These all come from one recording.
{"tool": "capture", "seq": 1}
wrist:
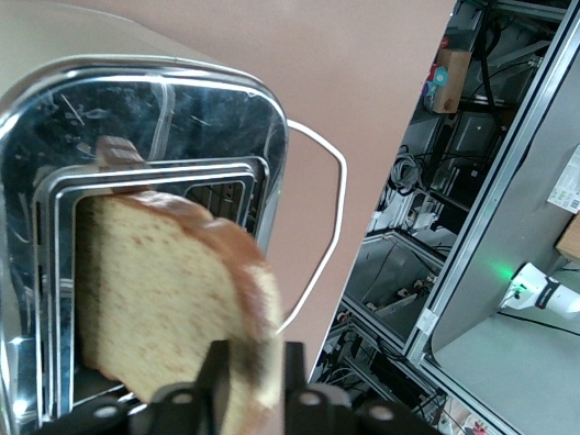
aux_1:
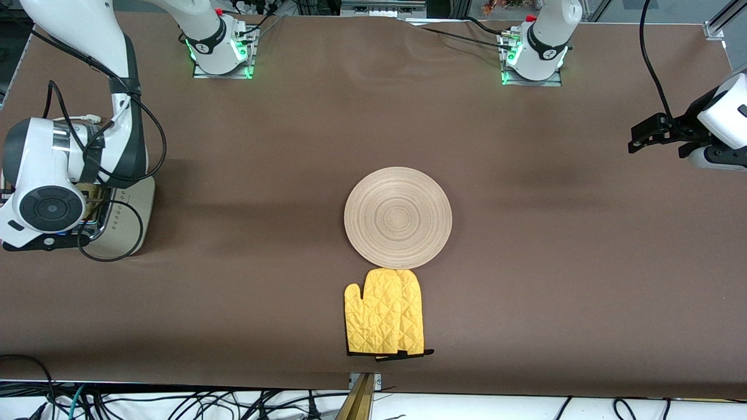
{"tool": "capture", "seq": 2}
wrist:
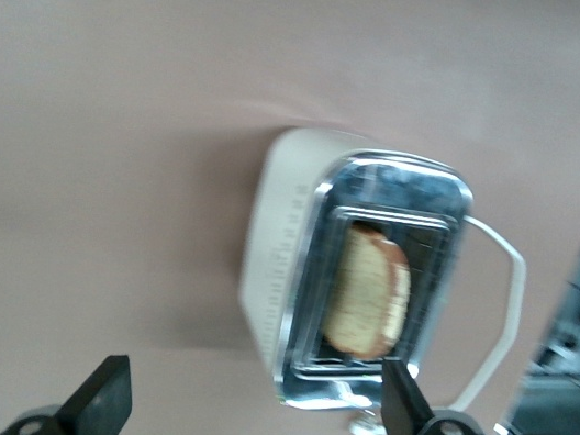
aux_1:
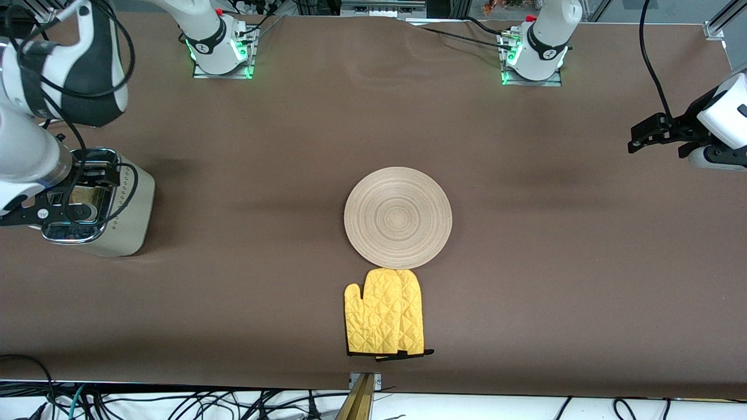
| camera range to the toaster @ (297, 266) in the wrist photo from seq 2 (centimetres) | 35.3 |
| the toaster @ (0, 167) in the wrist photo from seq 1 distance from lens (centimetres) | 15.5 |
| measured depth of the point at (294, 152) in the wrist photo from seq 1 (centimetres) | 51.9 |
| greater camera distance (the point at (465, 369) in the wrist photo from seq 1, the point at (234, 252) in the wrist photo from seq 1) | point at (465, 369) in the wrist photo from seq 1 |
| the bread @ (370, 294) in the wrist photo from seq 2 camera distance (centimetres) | 34.9 |
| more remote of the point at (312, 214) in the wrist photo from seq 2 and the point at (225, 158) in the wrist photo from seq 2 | point at (225, 158) in the wrist photo from seq 2 |
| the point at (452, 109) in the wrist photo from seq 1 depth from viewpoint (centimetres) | 185.8 |
